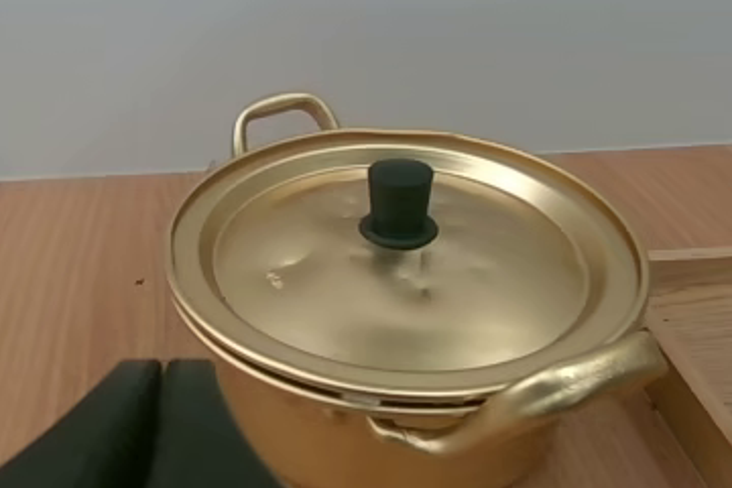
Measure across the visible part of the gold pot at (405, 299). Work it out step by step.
Real size ≈ 18.7 cm
Edge pixels: (268, 100), (534, 465)
Apparent size = √((534 - 268)² + (465 - 100)²) = 452 px
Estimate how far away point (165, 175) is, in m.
0.49
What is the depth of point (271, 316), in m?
0.26
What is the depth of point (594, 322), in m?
0.24
